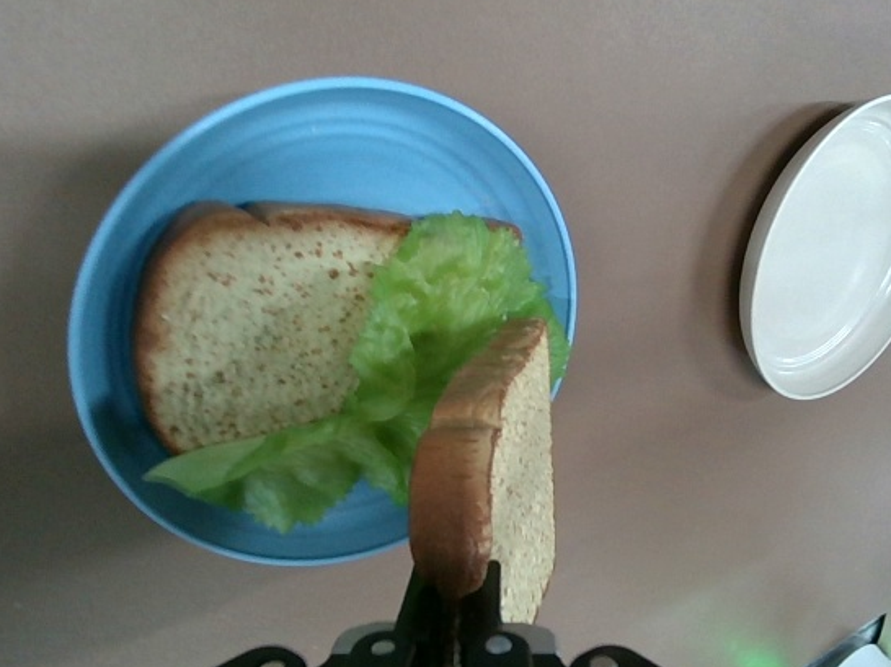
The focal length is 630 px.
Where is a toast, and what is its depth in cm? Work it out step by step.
Location: (252, 292)
Edges: (271, 203), (271, 431)
Apparent span = 431 - 203 = 228 px
True span ≈ 8.8 cm
Depth = focal length * true span / apparent span = 630 * 8.8 / 228 = 24.3 cm
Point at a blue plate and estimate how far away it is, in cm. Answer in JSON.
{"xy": [361, 142], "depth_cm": 23.7}
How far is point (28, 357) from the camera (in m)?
0.216
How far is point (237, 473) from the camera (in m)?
0.237
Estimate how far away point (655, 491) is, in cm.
43.5
